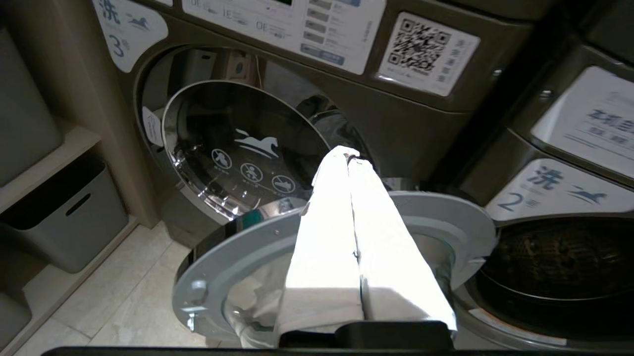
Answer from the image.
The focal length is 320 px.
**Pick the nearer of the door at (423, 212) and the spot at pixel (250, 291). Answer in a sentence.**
Looking at the door at (423, 212) and the spot at pixel (250, 291), what sits nearer the lens is the door at (423, 212).

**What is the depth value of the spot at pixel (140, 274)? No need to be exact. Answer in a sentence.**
The spot at pixel (140, 274) is at a depth of 115 cm.

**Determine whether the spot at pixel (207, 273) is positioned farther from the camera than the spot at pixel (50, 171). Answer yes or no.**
No

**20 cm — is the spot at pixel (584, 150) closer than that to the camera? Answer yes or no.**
No

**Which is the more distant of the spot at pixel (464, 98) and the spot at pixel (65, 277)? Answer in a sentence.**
As for the spot at pixel (464, 98) and the spot at pixel (65, 277), the farther away is the spot at pixel (65, 277).

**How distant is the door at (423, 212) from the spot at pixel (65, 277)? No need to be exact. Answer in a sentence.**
As the crow flies, the spot at pixel (65, 277) to the door at (423, 212) is 120 cm.

